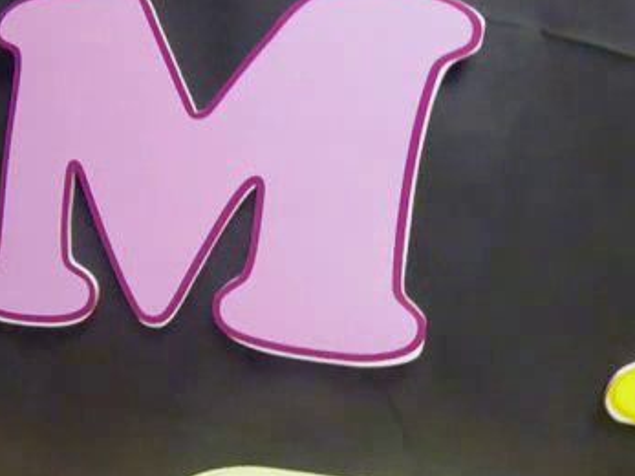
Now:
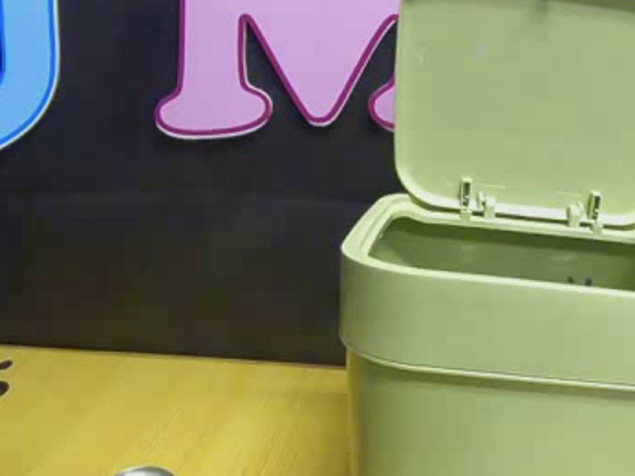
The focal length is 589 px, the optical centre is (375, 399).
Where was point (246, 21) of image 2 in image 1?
[74, 170]
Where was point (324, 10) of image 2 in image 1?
[168, 163]
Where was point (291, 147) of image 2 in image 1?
[122, 347]
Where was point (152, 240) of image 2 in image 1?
out of view
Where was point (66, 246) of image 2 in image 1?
out of view
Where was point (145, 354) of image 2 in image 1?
out of view
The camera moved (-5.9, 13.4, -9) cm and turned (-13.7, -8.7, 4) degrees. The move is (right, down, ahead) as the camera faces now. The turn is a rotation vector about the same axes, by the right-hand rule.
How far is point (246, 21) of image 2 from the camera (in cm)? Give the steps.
Same point in image 1: (74, 170)
Lens distortion: too large to triangulate
Depth: about 41.5 cm
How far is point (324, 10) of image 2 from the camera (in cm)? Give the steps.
Same point in image 1: (168, 163)
Lens distortion: too large to triangulate
Depth: about 40.6 cm
